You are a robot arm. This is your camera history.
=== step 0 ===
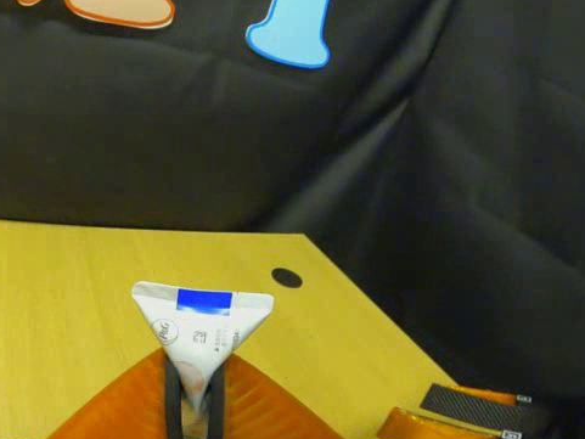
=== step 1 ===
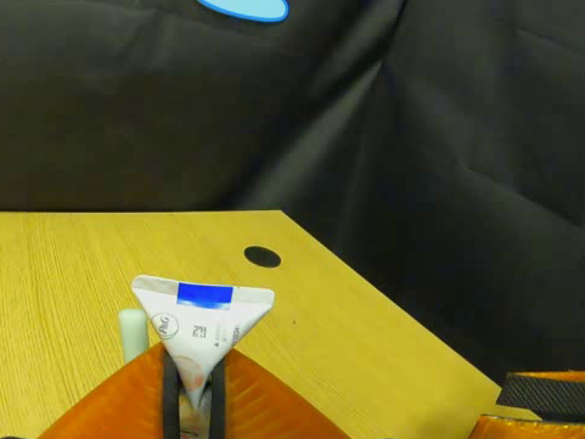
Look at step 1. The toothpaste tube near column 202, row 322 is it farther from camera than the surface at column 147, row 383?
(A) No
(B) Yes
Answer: B
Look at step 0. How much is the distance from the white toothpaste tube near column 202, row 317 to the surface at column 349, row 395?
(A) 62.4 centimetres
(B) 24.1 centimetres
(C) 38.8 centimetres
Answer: C
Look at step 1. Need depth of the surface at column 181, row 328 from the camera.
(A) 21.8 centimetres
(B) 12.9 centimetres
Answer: B
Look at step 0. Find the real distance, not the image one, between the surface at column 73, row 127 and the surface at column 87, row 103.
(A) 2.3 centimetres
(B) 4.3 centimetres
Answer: B
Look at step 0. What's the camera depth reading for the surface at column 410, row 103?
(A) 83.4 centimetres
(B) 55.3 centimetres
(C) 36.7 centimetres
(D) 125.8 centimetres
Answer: A
